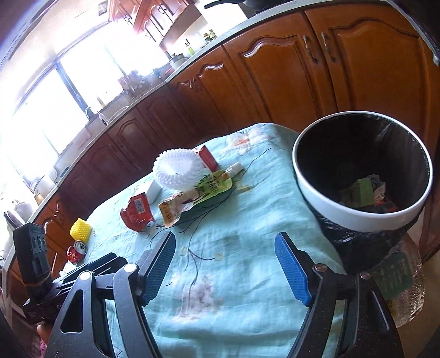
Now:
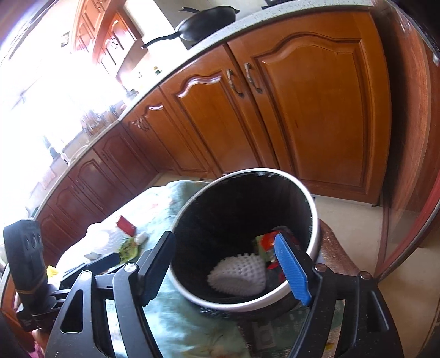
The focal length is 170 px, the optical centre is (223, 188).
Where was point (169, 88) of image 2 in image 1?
[234, 47]
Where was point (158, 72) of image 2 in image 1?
[209, 38]
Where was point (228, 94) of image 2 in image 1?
[301, 58]
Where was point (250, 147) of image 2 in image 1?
[315, 113]
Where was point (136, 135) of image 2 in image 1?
[184, 96]
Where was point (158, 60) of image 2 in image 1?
[213, 25]
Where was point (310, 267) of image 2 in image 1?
on the gripper
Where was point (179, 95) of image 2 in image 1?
[245, 55]
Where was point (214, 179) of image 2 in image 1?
hidden
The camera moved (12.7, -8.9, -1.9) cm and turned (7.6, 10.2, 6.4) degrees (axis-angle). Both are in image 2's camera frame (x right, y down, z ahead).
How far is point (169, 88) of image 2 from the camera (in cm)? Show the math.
Same point in image 1: (234, 47)
Lens distortion: too large to triangulate
Depth by eye ≈ 66.5 cm
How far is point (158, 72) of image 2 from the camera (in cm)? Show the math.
Same point in image 1: (209, 38)
Lens distortion: too large to triangulate
Depth by eye ≈ 120.6 cm
